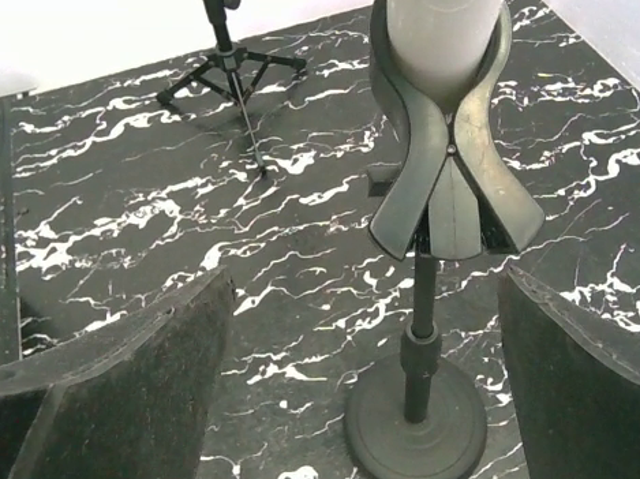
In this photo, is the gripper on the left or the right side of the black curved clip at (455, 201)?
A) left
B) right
A
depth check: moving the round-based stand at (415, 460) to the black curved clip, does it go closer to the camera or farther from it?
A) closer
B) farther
A
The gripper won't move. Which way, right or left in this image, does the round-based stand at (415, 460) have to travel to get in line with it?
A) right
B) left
B
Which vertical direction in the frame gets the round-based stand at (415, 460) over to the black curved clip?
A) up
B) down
A
